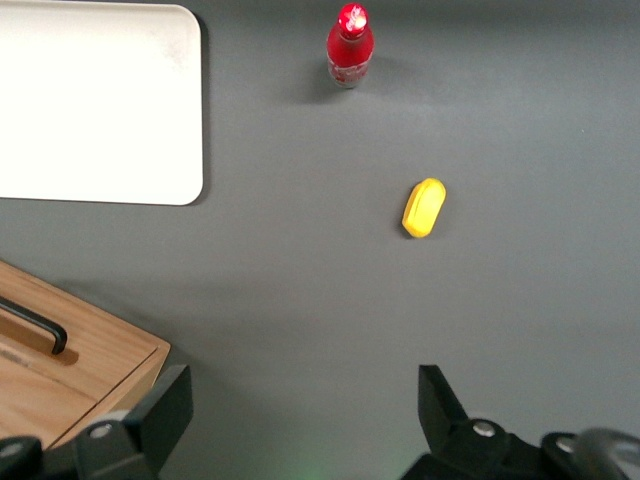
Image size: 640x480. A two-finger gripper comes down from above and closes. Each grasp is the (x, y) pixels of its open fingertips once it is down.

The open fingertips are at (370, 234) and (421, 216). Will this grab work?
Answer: No

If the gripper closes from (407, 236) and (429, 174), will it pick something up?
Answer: Yes

